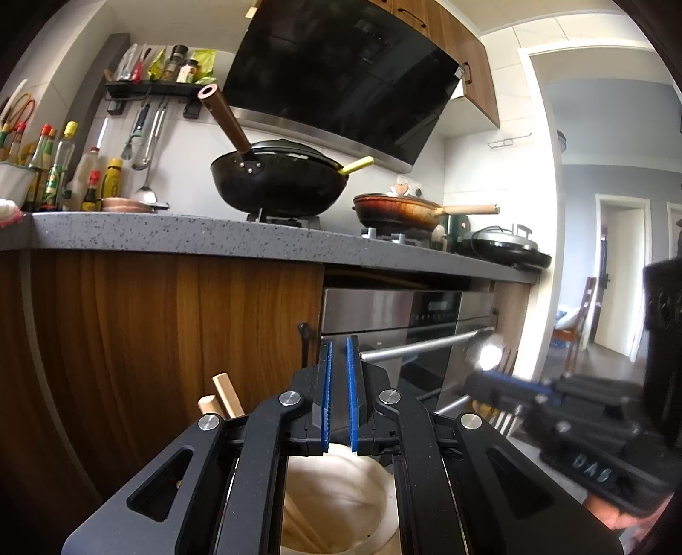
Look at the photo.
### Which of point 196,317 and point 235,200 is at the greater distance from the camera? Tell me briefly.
Probably point 235,200.

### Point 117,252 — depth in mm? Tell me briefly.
234mm.

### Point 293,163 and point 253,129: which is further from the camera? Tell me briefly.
point 253,129

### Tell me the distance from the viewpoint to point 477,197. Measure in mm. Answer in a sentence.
It's roughly 1196mm from the lens.

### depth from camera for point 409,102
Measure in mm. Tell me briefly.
Maybe 887mm.

